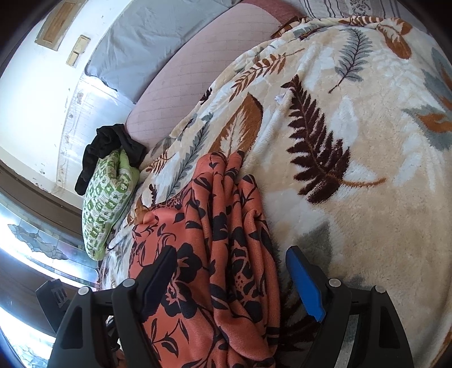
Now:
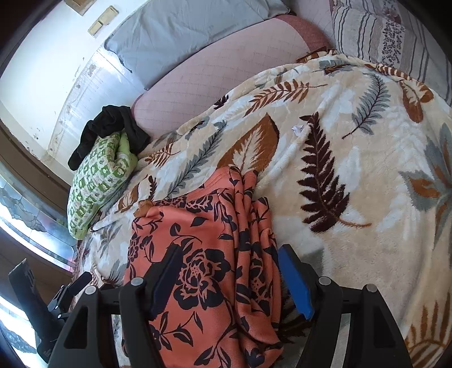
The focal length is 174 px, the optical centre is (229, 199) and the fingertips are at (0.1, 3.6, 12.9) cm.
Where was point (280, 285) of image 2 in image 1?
[276, 279]
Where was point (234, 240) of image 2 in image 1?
[204, 228]
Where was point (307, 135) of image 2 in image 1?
[290, 100]
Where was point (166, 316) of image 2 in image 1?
[155, 324]
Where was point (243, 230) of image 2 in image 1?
[217, 215]
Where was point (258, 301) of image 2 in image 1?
[245, 303]
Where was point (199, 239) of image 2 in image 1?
[174, 235]
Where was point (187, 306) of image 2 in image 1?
[172, 313]
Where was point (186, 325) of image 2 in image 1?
[173, 334]
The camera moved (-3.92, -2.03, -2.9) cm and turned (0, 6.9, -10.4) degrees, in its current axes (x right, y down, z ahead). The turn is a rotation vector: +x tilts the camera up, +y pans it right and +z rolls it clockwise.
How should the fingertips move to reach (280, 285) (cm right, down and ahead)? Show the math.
Match in image 1: (276, 279)
Lens distortion: too large to triangulate
Depth ≈ 15.0 cm
Right of the camera ≈ 5.0 cm
Down from the camera ≈ 8.4 cm
From the fingertips = (right, down, depth) − fingertips = (5.0, 8.4, 15.0) − (0.1, 3.6, 12.9) = (4.9, 4.8, 2.1) cm
Is that point where the fingertips would close? no
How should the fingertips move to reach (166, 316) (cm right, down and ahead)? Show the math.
Match in image 1: (155, 324)
Lens distortion: too large to triangulate
Depth ≈ 14.2 cm
Right of the camera ≈ -6.5 cm
Down from the camera ≈ 12.2 cm
From the fingertips = (right, down, depth) − fingertips = (-6.5, 12.2, 14.2) − (0.1, 3.6, 12.9) = (-6.6, 8.6, 1.3) cm
Is that point where the fingertips would close? no
